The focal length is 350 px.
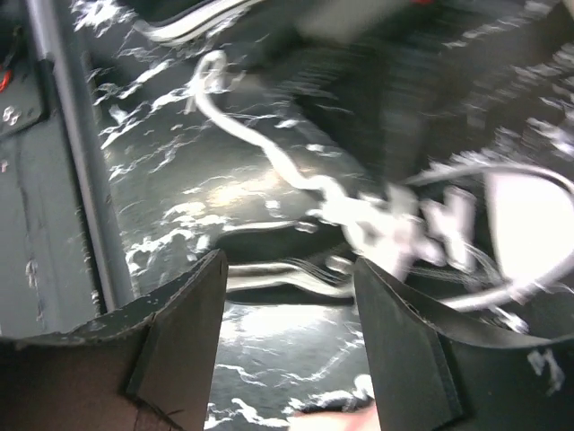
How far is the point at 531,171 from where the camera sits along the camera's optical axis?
8.30 inches

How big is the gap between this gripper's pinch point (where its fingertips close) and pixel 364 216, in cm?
9.0

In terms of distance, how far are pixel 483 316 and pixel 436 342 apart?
212mm

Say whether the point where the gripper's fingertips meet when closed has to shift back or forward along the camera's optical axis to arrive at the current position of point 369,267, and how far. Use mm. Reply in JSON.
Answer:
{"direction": "back", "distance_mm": 22}

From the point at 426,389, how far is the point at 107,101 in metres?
0.379

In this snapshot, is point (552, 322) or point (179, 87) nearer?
point (552, 322)

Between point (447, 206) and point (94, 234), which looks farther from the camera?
point (94, 234)

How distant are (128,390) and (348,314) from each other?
221 millimetres

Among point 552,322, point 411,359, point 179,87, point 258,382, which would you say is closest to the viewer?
point 411,359

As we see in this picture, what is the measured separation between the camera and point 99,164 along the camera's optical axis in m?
0.344

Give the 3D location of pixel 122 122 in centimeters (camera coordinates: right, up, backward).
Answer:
(-16.4, 9.4, -34.0)

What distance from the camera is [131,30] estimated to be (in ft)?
1.138

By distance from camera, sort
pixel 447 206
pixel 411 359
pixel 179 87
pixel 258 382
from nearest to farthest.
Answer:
pixel 411 359
pixel 447 206
pixel 258 382
pixel 179 87

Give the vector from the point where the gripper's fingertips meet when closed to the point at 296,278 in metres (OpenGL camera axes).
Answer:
(0.005, -0.018, -0.071)

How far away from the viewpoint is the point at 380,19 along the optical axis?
28.1 cm

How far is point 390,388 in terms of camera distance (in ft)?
0.314

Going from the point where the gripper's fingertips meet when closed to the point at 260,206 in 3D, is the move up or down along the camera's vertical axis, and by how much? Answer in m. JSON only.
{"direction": "up", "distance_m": 0.030}

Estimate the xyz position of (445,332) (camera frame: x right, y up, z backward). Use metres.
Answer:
(0.032, -0.023, -0.071)

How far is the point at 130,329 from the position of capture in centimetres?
7.4

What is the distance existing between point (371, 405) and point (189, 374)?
0.667 feet

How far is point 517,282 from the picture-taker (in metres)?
0.215

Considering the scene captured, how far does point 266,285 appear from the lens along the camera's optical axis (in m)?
0.231

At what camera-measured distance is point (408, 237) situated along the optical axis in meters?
0.208

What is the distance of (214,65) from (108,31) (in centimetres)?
13.4

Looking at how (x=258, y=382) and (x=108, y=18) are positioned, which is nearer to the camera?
(x=258, y=382)

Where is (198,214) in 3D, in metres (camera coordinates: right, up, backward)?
(-0.081, 0.005, -0.309)

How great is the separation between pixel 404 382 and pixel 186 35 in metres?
0.337
